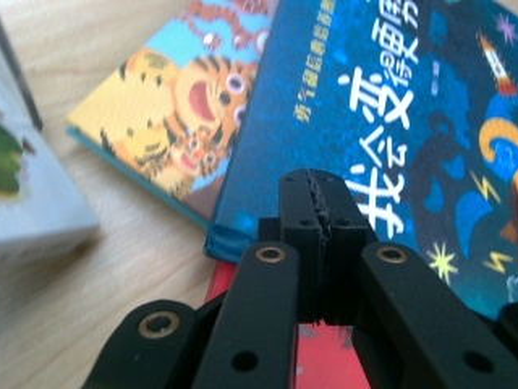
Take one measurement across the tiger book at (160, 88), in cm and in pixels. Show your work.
Actual size: about 5.1 cm
Edges: (111, 73), (243, 115)
Apparent size = sqrt((243 - 111)^2 + (115 - 73)^2) = 139 px
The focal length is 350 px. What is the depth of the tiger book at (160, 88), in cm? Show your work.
Distance from the camera = focal length * actual size / apparent size = 350 * 5.1 / 139 = 12.8 cm
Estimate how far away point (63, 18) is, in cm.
15.2
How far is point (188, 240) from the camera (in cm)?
14.5
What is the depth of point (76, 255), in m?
0.13
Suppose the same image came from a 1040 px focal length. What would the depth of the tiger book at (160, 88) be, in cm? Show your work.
Distance from the camera = focal length * actual size / apparent size = 1040 * 5.1 / 139 = 38.2 cm
